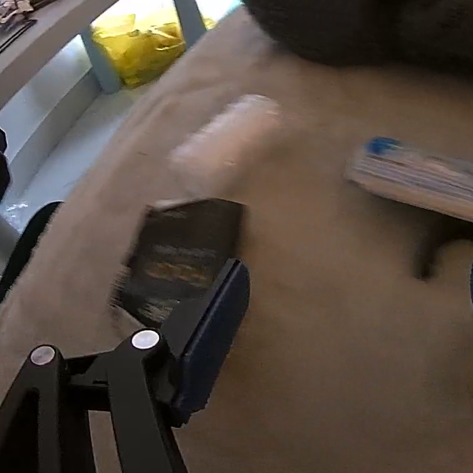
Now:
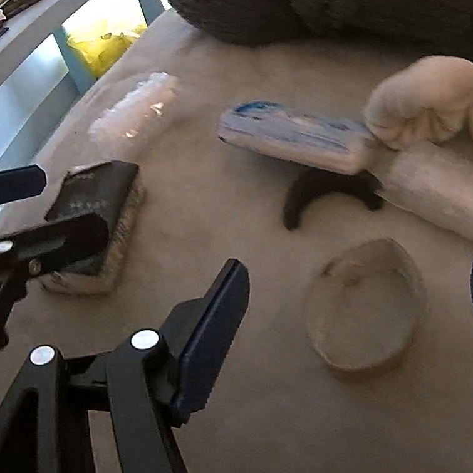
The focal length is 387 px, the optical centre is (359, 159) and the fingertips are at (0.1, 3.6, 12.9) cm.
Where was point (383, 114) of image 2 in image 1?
out of view
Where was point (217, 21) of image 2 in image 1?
[305, 37]
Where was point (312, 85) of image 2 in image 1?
[416, 119]
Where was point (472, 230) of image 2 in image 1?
out of view
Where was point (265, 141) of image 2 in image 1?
[408, 189]
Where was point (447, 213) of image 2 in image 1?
out of view
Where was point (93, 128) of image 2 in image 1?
[178, 156]
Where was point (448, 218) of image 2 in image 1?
out of view
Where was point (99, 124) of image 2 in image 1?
[185, 151]
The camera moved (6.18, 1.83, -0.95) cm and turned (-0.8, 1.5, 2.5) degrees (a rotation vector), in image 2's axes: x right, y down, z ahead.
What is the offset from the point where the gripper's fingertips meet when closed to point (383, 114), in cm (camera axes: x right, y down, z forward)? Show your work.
In image 1: out of view, so can't triangulate
Estimated depth ≈ 20.1 cm
Right of the camera = (x - centre x) · depth / focal length = (383 - 359) · 20.1 / 387 = 1.2 cm
Down from the camera = (y - centre y) · depth / focal length = (114 - 159) · 20.1 / 387 = -2.3 cm
From the fingertips = (right, down, depth) - fingertips = (1.2, -2.3, 20.1) - (0.1, 3.6, 12.9) = (1.1, -5.9, 7.2) cm
Between the fingers? no
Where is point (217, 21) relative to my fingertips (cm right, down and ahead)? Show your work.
In image 1: (305, 37)
Lens distortion: too large to triangulate
Estimated depth ≈ 27.1 cm
Right of the camera ≈ -11.0 cm
Down from the camera ≈ -10.7 cm
From the fingertips = (right, down, depth) - fingertips = (-11.0, -10.7, 27.1) - (0.1, 3.6, 12.9) = (-11.1, -14.3, 14.2) cm
Between the fingers? no
